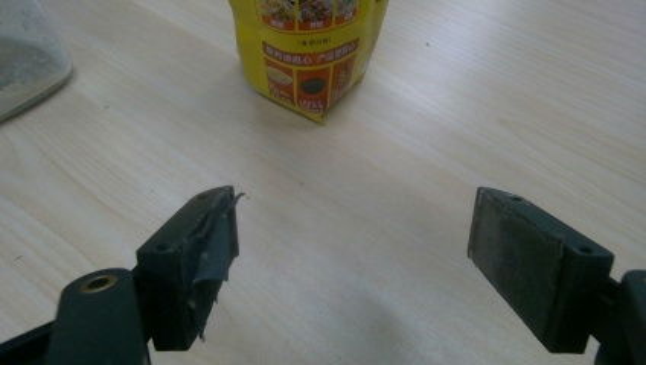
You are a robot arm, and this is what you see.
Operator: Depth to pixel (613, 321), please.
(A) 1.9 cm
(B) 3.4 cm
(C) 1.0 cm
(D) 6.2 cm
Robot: D
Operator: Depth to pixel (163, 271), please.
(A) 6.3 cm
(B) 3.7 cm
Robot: A
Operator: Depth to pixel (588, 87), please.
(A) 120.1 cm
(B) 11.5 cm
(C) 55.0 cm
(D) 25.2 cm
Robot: D
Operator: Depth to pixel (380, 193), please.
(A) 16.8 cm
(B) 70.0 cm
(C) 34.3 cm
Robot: A
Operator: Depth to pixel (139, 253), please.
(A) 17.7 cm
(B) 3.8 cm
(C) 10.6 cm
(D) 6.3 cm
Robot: D
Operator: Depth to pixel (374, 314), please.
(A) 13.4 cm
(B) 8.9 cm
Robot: A
